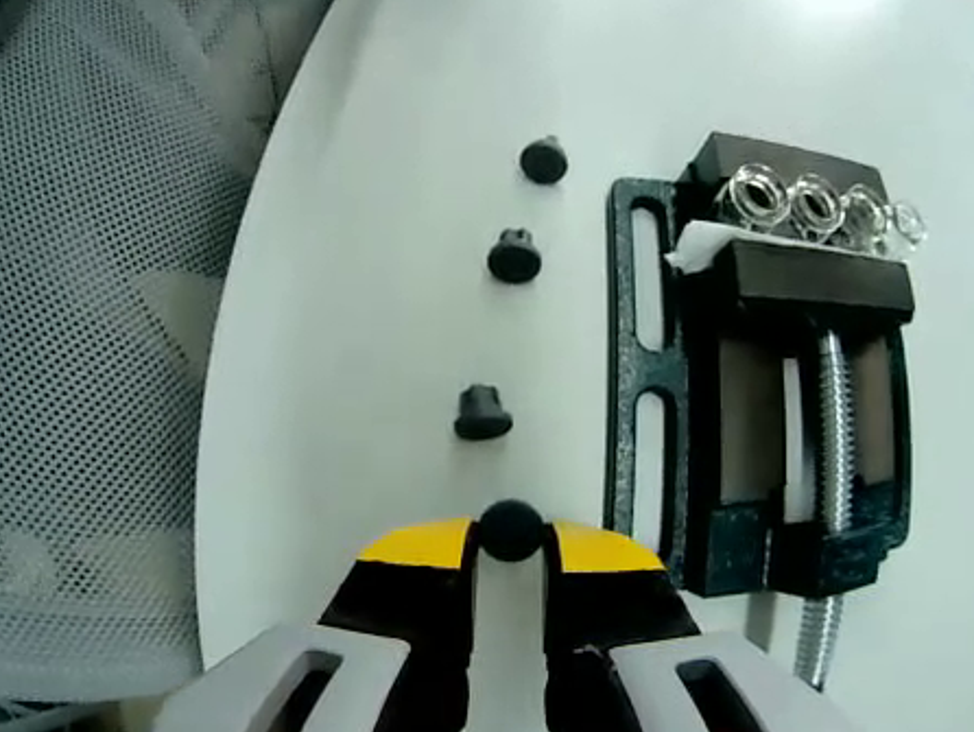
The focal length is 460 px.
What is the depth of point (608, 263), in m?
0.168
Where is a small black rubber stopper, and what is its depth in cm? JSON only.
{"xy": [509, 525], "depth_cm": 11.6}
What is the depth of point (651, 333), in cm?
15.8
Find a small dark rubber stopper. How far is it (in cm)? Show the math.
Position in the image: (481, 420)
Edge pixels: (483, 385), (483, 440)
Span in pixels = 440 - 385 = 55 px
True span ~ 1.8 cm
Distance = focal length * true span / span in pixels = 460 * 1.8 / 55 = 15.1 cm
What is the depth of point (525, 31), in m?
0.214
